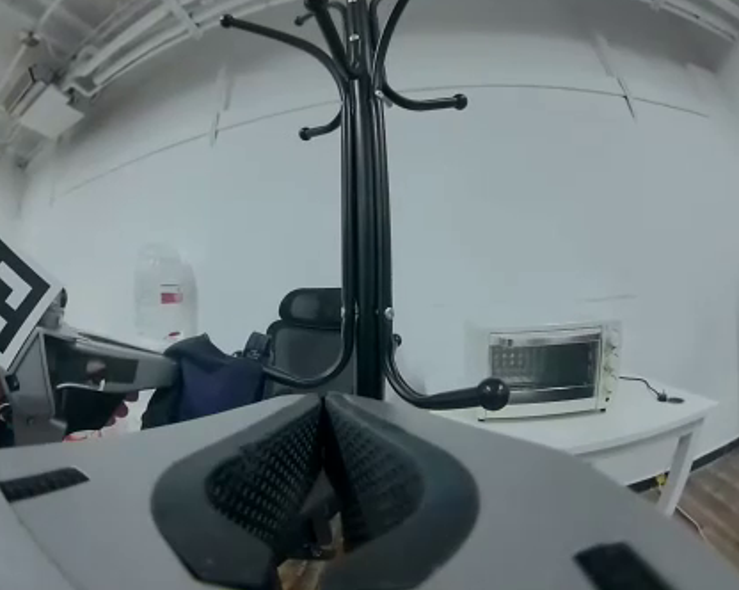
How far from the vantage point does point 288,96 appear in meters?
1.337

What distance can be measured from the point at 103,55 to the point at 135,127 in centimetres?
67.9

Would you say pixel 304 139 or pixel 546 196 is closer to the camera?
pixel 304 139

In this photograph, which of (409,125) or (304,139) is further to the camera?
(409,125)

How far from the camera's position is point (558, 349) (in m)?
0.697

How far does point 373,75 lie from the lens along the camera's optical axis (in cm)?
26.4

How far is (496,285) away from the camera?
3.858 feet

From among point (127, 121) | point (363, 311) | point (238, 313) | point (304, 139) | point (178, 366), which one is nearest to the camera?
point (178, 366)

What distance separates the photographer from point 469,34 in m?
1.204

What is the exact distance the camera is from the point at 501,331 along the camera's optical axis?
71.1 cm

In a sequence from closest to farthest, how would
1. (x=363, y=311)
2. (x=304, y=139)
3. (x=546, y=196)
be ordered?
(x=363, y=311), (x=304, y=139), (x=546, y=196)

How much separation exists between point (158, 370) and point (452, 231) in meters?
1.217

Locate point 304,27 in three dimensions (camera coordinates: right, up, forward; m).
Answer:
(-0.388, 1.907, 1.348)

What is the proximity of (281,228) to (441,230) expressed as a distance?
2.620 feet

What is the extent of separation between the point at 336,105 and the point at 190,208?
1.106 m

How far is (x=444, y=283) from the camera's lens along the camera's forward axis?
1.210m

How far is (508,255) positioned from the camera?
1.169m

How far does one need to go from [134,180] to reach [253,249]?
53.61 inches

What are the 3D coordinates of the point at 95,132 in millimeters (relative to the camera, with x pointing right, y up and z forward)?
(-2852, 1669, 1630)

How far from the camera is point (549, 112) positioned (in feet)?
3.729

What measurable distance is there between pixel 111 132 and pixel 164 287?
6.744 feet

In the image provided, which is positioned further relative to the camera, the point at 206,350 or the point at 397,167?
the point at 397,167

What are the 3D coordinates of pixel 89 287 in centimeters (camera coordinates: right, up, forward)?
(-235.3, -0.9, 157.1)
